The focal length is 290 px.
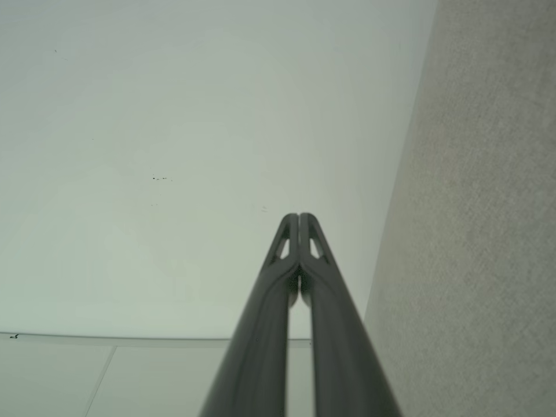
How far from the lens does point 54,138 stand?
0.52 metres

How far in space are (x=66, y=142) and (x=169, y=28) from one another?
0.917 ft

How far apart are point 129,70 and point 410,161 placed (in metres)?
0.45

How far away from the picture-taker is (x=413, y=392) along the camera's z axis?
11.91 inches

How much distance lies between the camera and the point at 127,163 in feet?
1.77

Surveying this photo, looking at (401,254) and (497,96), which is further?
(401,254)

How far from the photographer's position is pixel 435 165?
25.7cm

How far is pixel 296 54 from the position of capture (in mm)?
443

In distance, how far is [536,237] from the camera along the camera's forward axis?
0.482 feet

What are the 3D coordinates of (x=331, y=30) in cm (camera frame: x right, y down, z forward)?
(8.2, -27.4, 42.4)

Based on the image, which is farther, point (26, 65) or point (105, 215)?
point (105, 215)

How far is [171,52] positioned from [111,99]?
0.437 feet

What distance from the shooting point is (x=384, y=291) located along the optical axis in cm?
41.7

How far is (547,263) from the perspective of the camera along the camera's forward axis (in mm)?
141

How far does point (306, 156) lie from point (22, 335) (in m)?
0.90

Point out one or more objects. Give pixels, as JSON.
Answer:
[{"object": "flat pale panel", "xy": [101, 376]}]

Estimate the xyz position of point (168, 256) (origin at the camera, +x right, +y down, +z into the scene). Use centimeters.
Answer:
(-23.8, 10.5, 63.6)

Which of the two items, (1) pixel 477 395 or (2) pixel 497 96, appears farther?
(1) pixel 477 395
